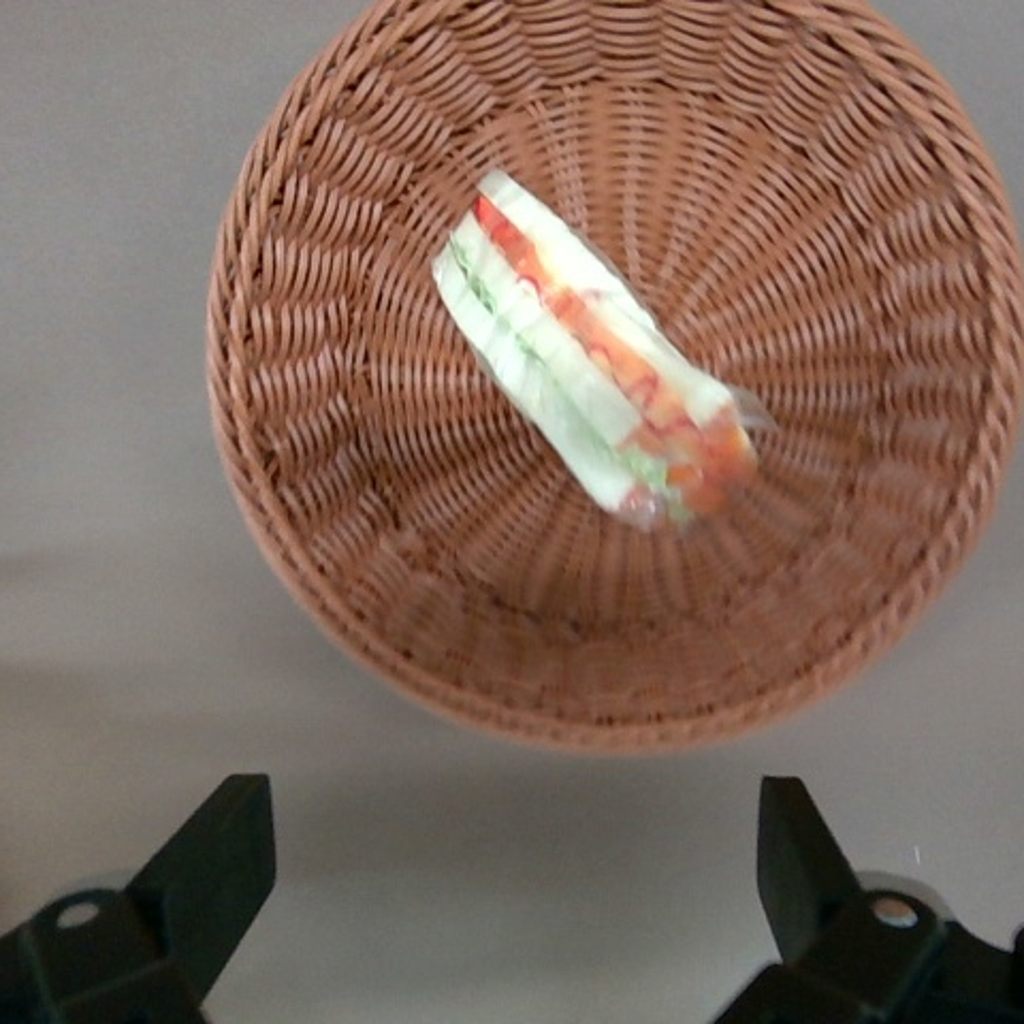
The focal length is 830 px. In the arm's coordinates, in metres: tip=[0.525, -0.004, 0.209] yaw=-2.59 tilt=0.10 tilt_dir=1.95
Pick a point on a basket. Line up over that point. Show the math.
Basket: at (621, 619)
Where the gripper would land: (560, 522)
Error right in the picture: about 0.027 m
Error up in the picture: about -0.045 m
Picture right, in the arm's axes = (cos(yaw), sin(yaw)) = (cos(-2.59), sin(-2.59)) = (-0.852, -0.524)
Picture up, in the arm's axes = (-sin(yaw), cos(yaw)) = (0.524, -0.852)
Move = error right * picture right + error up * picture up = 0.027 * (-0.852, -0.524) + (-0.045) * (0.524, -0.852) = (-0.047, 0.024) m
Goal = tip + move = (0.525, -0.004) + (-0.047, 0.024) = (0.478, 0.020) m
Length of the move = sqrt((-0.047)^2 + 0.024^2) = 0.053 m
Lined up to begin with (within 0.02 m)? 0.053 >= 0.02, so no
